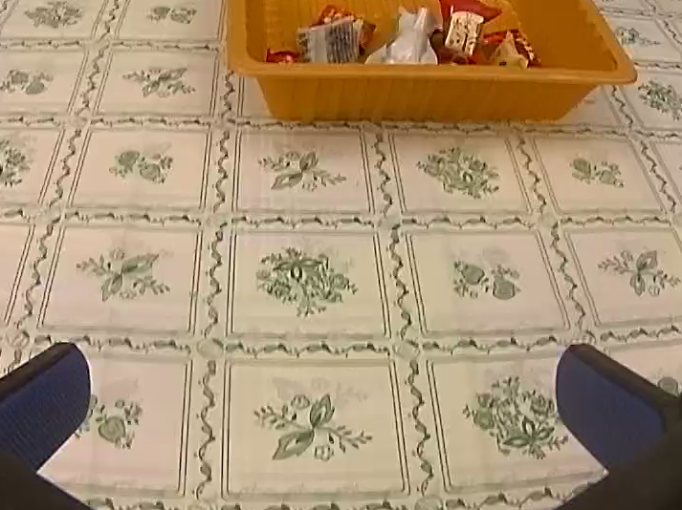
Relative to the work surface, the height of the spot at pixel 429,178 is 0.00 m.
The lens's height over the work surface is 0.31 m.
